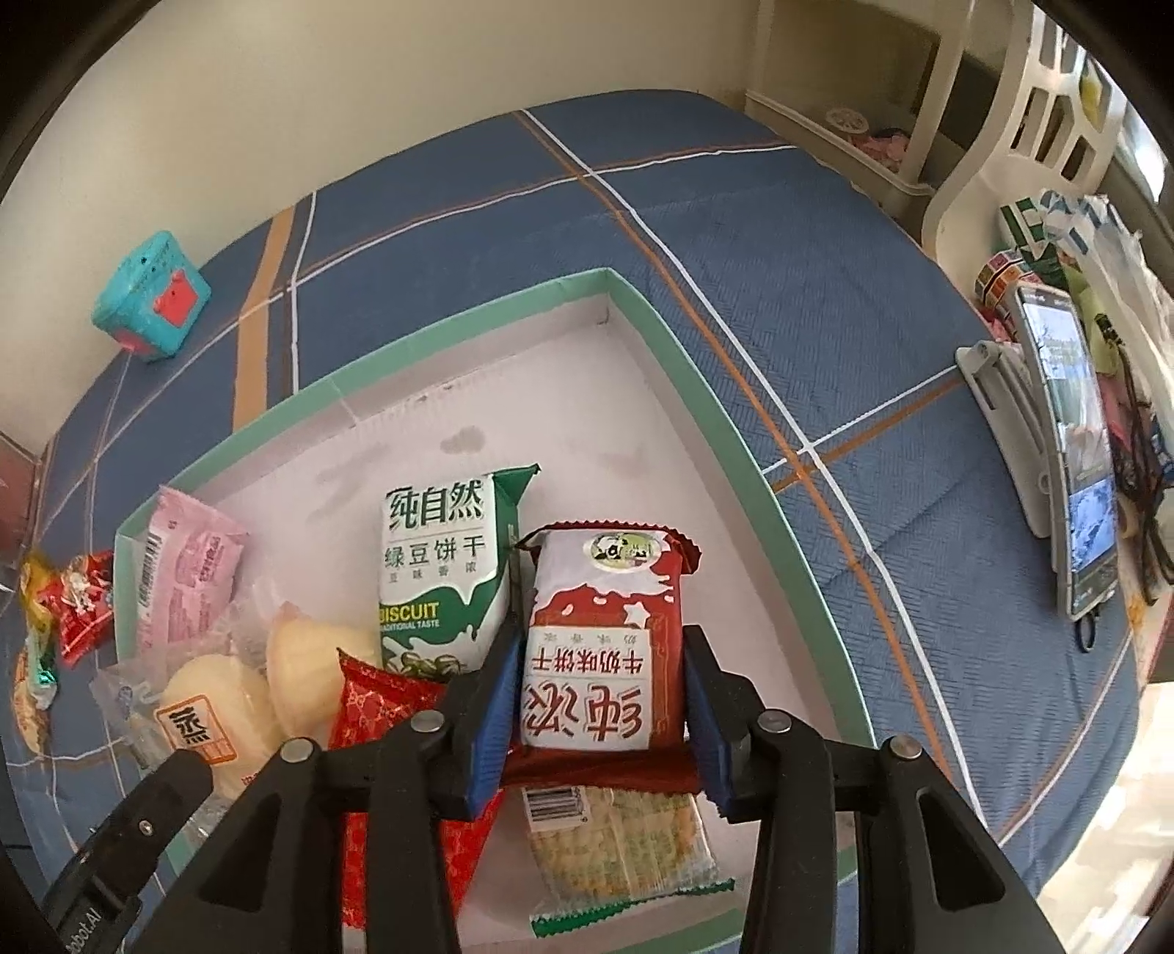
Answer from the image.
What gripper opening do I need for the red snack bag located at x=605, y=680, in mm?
38
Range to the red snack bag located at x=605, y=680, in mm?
100
